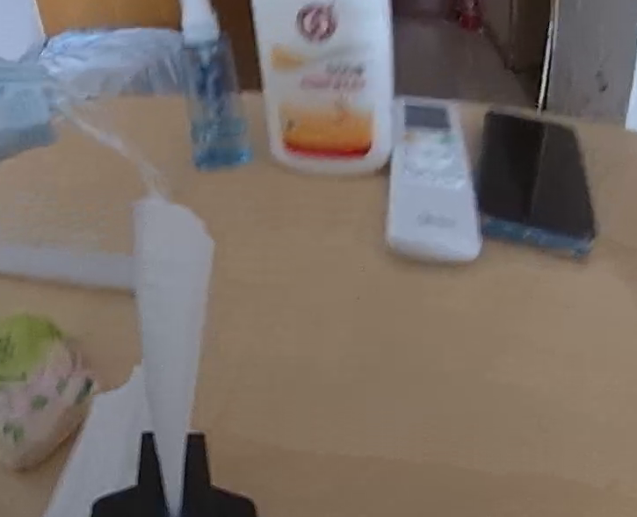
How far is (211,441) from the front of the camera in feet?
0.639

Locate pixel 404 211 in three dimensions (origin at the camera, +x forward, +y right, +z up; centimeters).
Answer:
(28.4, 4.6, 2.5)

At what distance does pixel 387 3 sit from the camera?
11.35 inches

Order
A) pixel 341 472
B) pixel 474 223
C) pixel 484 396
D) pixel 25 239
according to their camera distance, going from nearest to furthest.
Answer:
pixel 341 472, pixel 484 396, pixel 474 223, pixel 25 239

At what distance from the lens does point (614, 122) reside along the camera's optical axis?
1.469 meters

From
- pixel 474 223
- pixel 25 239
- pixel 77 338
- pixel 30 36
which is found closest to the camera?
pixel 77 338

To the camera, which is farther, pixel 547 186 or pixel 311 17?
pixel 547 186

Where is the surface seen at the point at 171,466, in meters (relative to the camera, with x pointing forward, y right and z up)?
(0.091, -0.026, -0.038)

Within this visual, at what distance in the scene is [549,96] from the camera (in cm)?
212.5

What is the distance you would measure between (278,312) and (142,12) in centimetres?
156.0

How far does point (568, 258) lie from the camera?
28.5 cm

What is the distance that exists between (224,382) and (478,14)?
12.556 ft

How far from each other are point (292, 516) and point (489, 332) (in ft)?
0.409

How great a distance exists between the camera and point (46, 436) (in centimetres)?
17.7

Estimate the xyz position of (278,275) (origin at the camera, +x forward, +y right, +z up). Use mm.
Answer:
(273, -20, -8)

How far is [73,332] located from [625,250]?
1.037ft

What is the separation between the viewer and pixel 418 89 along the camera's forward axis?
8.252 feet

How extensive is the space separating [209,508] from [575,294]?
236 mm

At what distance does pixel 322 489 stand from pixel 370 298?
0.102 metres

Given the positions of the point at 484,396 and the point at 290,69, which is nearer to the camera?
the point at 484,396

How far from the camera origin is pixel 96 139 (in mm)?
418

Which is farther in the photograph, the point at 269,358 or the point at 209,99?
the point at 209,99

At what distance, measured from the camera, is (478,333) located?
241mm
